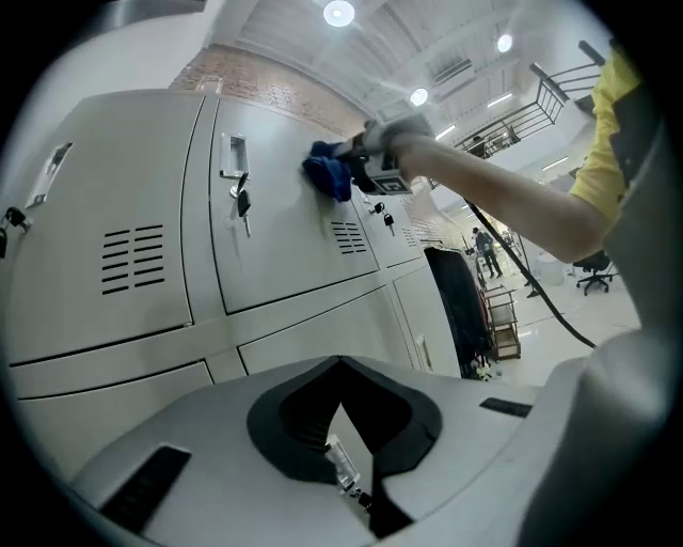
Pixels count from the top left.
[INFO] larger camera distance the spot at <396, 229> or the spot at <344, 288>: The spot at <396, 229>.
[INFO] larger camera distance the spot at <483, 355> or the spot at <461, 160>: The spot at <483, 355>.
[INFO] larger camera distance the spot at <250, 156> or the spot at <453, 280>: The spot at <453, 280>.
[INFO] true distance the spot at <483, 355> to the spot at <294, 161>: 1780mm.
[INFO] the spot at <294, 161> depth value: 252mm.
